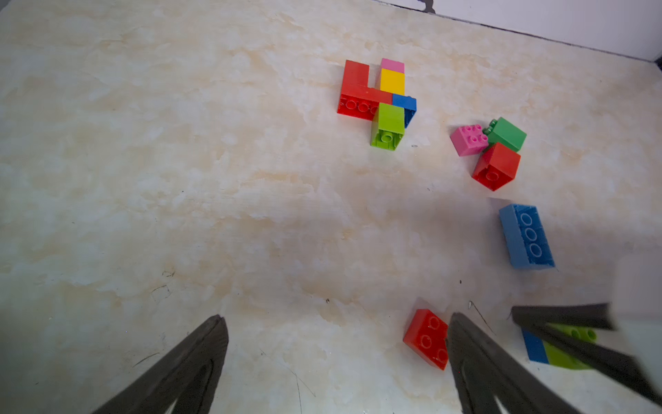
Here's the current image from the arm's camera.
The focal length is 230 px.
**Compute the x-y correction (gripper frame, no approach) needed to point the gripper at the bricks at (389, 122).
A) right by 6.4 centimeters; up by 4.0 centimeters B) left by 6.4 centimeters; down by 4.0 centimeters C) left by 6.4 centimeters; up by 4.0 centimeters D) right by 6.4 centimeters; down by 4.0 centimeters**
A

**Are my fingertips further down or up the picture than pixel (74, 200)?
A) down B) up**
A

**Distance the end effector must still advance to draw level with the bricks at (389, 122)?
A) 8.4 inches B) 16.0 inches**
A

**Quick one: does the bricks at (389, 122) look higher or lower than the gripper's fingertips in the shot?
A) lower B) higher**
B

